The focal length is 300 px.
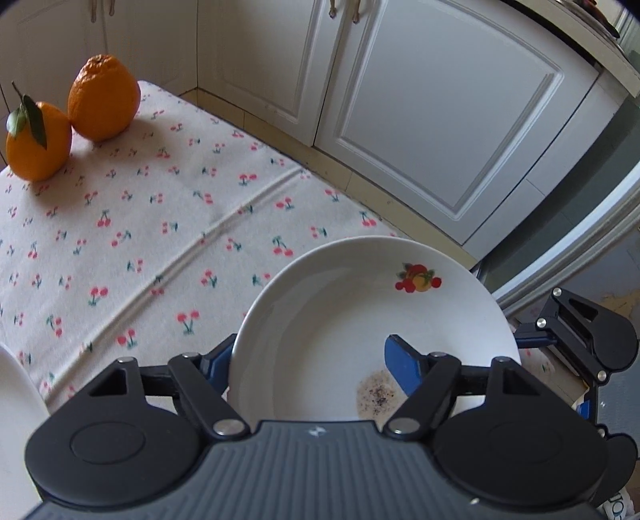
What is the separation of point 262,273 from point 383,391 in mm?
107

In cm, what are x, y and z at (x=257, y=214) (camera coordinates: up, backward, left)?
(4.2, -22.0, 4.5)

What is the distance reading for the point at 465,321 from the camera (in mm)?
171

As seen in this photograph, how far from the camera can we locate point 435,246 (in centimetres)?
92.5

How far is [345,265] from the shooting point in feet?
0.531

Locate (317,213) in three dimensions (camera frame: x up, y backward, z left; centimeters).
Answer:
(4.4, -23.2, -0.1)

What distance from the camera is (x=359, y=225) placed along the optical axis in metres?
0.234

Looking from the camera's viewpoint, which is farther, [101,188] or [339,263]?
[101,188]

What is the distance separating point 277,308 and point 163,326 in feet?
0.268

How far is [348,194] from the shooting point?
1.005m

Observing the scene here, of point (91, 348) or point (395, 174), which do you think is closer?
point (91, 348)

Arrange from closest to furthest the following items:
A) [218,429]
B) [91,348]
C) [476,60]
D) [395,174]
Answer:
[218,429] → [91,348] → [476,60] → [395,174]

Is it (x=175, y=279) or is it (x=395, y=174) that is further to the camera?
(x=395, y=174)

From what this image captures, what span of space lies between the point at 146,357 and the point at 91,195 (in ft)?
0.516

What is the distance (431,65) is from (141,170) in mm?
649

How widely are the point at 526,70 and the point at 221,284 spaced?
0.693 m

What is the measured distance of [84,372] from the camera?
0.136 meters

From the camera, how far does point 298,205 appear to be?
23.3 cm

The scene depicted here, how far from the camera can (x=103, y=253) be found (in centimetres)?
17.8

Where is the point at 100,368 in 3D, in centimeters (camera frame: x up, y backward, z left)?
(-6.1, -14.0, 13.4)

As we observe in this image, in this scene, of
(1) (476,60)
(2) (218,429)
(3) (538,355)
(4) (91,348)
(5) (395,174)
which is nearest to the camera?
(2) (218,429)

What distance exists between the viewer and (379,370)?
0.152 metres

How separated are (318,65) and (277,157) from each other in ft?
2.100
